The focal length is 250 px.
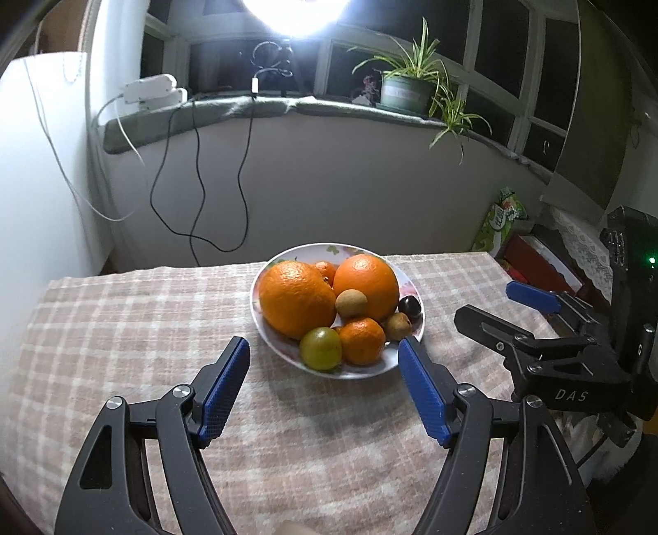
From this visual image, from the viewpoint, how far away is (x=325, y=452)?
16.4 centimetres

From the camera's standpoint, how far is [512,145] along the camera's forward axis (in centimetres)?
141.2

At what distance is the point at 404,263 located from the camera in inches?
14.40

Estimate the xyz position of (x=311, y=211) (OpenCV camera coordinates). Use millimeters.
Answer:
(-31, -153, 607)

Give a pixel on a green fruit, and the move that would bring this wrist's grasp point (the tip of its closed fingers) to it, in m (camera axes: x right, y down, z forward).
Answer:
(320, 347), offset (-0.003, 0.020, 0.052)

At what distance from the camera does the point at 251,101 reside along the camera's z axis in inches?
15.90

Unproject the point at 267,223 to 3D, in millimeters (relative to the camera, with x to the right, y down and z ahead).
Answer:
(-140, -123, 598)

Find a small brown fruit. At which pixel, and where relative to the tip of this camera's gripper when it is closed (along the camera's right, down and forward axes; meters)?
(350, 303), offset (0.021, -0.011, 0.076)

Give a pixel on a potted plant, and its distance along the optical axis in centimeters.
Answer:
[405, 88], 49.0 centimeters

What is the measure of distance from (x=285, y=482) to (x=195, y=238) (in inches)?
21.48

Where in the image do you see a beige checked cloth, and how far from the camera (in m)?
(124,330), 0.212 m

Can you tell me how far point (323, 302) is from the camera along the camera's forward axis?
20.4 cm

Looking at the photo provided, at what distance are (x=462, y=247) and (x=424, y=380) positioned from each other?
91.7cm

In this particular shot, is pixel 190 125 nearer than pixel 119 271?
Yes

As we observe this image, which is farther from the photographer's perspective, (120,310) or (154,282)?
(154,282)

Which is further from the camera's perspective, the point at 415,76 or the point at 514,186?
the point at 514,186

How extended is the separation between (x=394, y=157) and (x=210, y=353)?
0.574 metres

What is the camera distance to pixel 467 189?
0.678 m

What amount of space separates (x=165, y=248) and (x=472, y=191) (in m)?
0.907

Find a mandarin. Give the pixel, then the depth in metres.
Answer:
[362, 342], 0.191 metres

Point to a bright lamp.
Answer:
(293, 12)

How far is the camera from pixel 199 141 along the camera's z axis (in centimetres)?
41.0

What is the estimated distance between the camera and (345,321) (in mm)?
210
